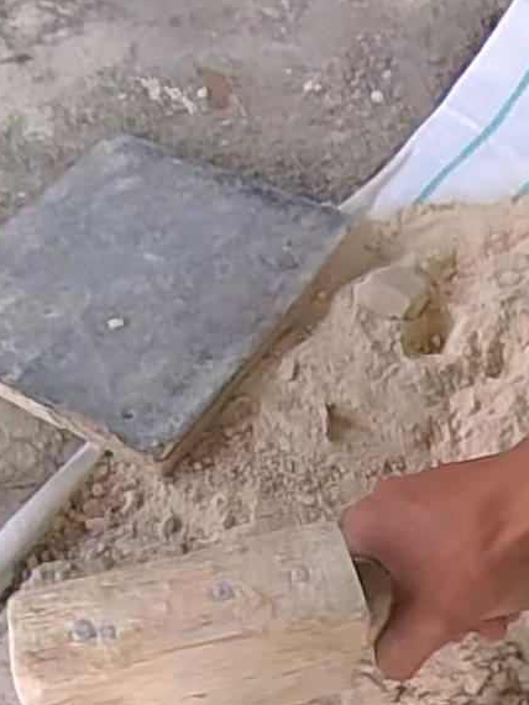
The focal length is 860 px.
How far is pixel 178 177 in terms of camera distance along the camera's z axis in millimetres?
673

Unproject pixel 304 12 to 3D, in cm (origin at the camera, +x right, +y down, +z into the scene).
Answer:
(3.8, -31.5, 82.1)

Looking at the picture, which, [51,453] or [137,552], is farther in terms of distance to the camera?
[51,453]

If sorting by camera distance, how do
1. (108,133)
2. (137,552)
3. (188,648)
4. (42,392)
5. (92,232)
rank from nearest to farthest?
(188,648) → (137,552) → (42,392) → (92,232) → (108,133)

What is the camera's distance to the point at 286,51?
794mm

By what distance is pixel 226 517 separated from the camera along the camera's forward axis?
1.626 feet

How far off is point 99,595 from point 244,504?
168 millimetres

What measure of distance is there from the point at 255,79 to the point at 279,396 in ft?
1.152

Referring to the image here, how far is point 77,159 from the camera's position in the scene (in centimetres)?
70.0

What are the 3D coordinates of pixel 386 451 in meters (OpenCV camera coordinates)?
(0.075, 0.061, 0.524)

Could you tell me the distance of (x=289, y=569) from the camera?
0.349 metres

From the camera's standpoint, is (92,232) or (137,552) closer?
(137,552)

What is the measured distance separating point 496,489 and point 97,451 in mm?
273

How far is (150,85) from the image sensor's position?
767 millimetres

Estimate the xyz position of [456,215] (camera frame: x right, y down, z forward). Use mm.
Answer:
(147, -104, 660)

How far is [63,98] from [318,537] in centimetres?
53.0

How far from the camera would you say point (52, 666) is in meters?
0.324

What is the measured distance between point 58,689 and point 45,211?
16.58 inches

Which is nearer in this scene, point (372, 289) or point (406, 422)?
point (406, 422)

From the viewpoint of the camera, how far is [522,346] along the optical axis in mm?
544

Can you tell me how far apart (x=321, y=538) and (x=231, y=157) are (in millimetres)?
444

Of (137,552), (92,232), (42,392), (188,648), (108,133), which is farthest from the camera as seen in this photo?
(108,133)

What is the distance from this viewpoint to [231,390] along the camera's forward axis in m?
0.549
